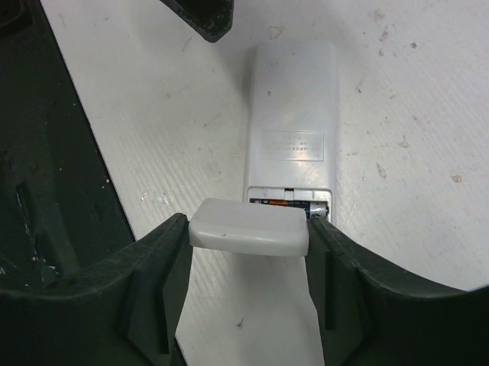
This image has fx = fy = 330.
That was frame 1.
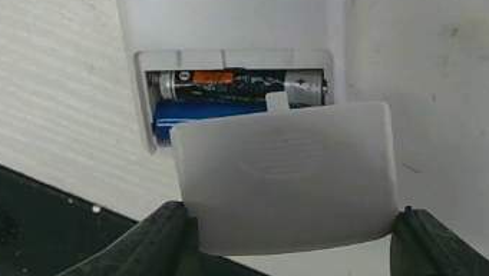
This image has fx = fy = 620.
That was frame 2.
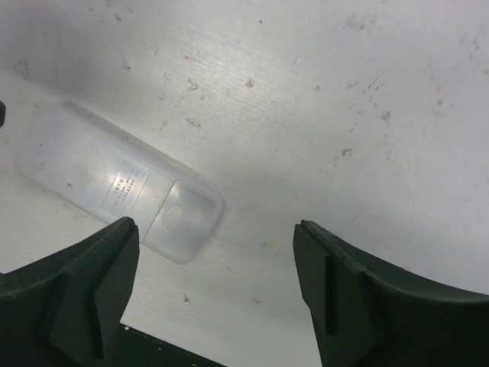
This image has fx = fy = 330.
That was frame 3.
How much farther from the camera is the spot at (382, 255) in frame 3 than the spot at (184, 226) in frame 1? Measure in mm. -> 99
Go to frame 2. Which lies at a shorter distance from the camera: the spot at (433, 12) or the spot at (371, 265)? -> spot at (433, 12)
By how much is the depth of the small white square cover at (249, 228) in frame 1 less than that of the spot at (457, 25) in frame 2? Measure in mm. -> 24
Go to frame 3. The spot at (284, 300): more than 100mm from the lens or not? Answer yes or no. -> Yes.
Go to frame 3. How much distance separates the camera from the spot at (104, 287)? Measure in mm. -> 104
